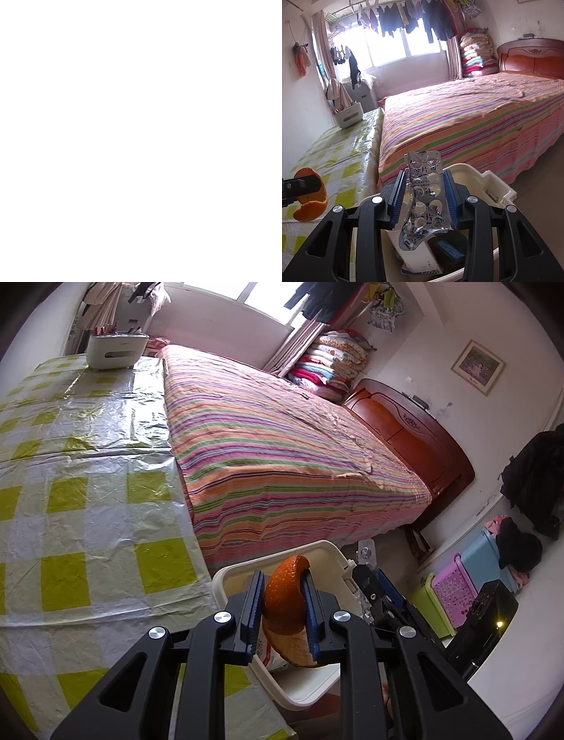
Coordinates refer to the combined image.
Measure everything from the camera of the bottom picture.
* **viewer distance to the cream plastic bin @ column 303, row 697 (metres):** 0.16
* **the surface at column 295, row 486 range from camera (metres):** 0.46
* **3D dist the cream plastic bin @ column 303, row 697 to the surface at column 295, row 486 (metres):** 0.39
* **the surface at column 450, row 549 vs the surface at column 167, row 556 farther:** surface at column 450, row 549
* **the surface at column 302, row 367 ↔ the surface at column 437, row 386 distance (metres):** 1.71
